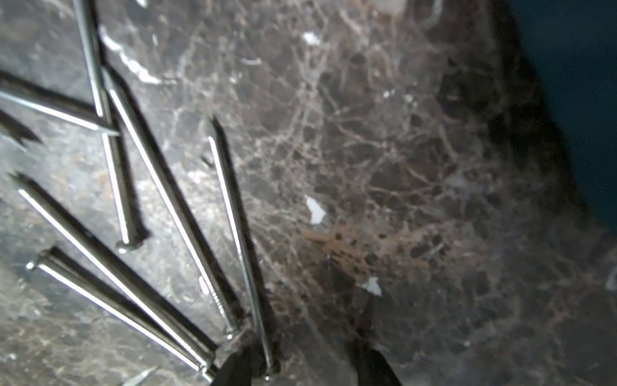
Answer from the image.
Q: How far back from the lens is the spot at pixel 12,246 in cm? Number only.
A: 8.3
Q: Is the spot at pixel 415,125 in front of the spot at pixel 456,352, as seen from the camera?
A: Yes
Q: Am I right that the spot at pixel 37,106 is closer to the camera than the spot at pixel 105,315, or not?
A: Yes
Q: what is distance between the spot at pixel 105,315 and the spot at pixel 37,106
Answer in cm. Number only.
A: 6.0
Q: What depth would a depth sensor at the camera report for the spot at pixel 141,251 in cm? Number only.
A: 8.5
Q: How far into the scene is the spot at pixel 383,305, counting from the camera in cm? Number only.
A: 9.2
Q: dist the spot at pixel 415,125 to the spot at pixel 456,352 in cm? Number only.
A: 7.2
